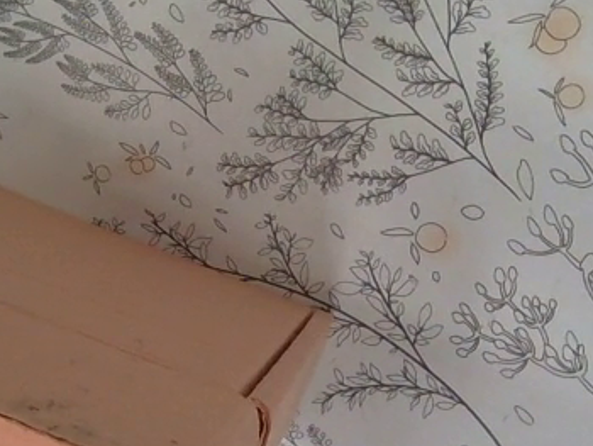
What's the camera's distance to the spot at pixel 107,379? I need it in centimetres.
10.3 cm
Tell me the distance between the camera and the spot at pixel 554,209. I need it in centimetres.
19.8 cm
Depth estimate for the spot at pixel 575,207, please. I need it in centimetres.
19.7 cm
Find the real distance, not the image one, between the spot at pixel 107,379 and the spot at pixel 156,146. I need it in centimetres.
12.4 cm
Based on this photo, what's the distance between the spot at pixel 568,431 and the spot at pixel 175,275? I need it in centimetres.
12.4 cm
